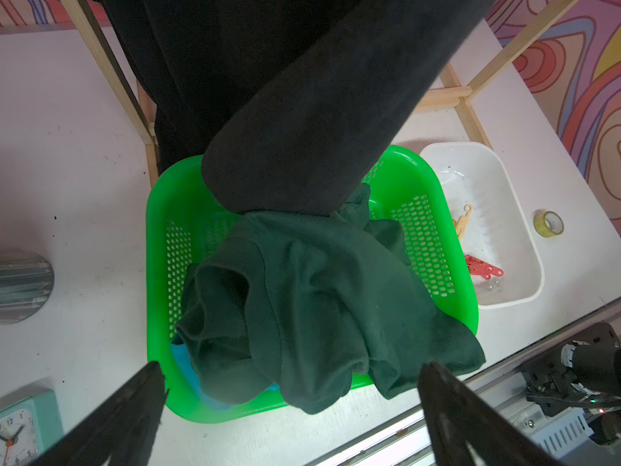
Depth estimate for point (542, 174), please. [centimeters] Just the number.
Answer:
57.3
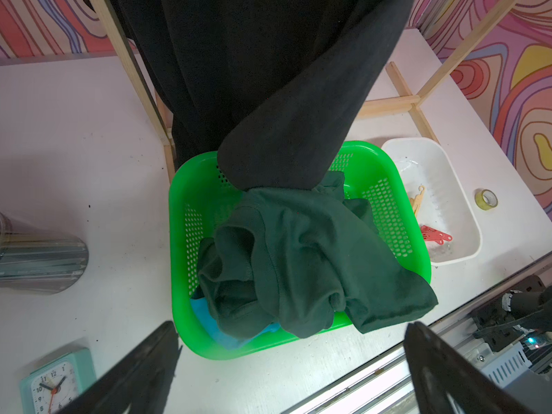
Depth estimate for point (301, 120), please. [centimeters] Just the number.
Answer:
16.6
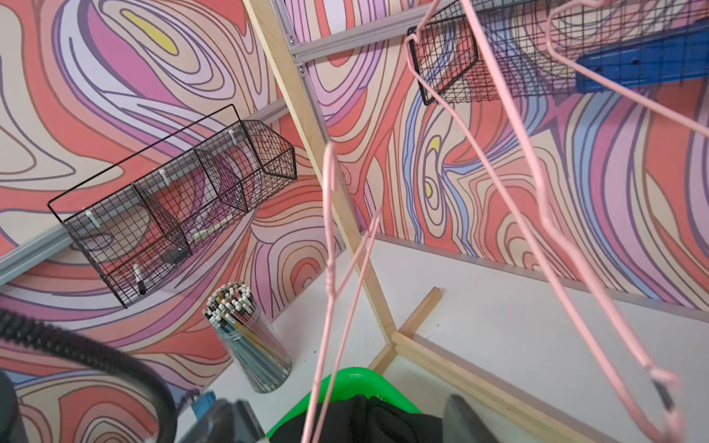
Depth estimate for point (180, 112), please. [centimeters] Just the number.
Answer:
65.4
